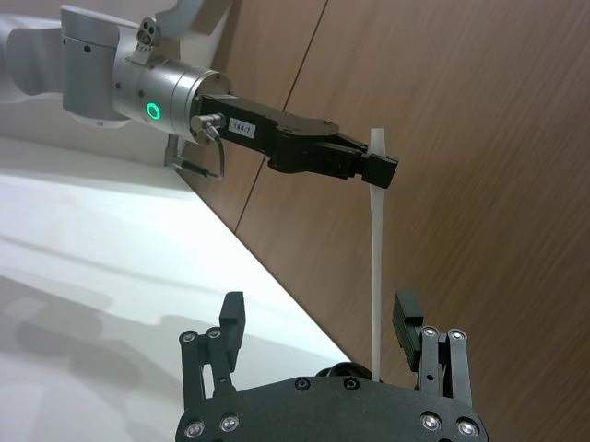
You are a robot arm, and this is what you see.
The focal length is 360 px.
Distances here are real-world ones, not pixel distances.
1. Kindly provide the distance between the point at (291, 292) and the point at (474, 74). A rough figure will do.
Roughly 44 centimetres in a straight line.
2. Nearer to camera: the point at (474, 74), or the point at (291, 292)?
Going with the point at (474, 74).
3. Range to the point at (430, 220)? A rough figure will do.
48 centimetres or so.
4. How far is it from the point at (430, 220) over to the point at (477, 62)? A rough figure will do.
Roughly 20 centimetres in a straight line.
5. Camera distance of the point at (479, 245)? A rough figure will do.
43 centimetres or so.
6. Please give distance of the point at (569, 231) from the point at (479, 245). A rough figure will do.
Close to 9 centimetres.
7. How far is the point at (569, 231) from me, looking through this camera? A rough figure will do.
Somewhere near 37 centimetres.
